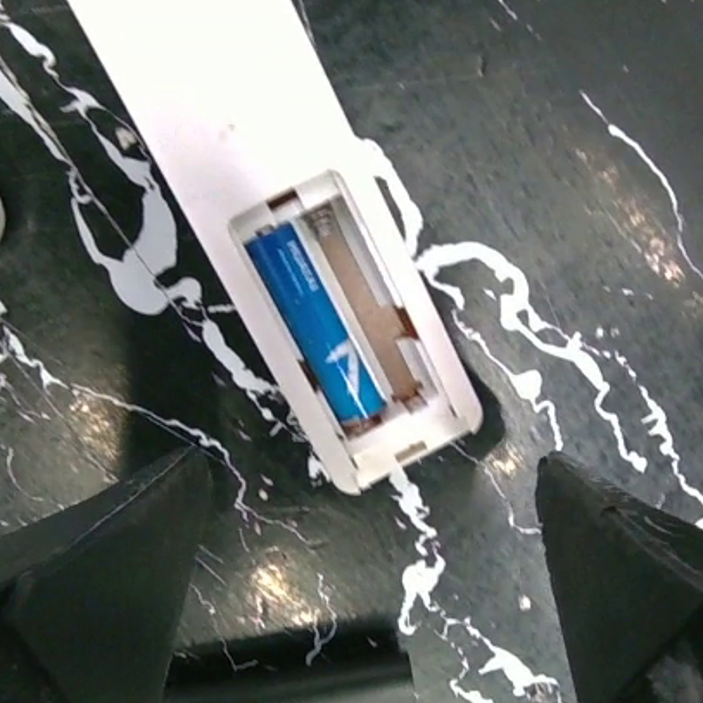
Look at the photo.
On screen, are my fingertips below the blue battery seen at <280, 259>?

Yes.

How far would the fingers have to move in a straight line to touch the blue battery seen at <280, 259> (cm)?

The fingertips are 4.9 cm from the blue battery seen at <280, 259>.

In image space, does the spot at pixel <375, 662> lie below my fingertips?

Yes.

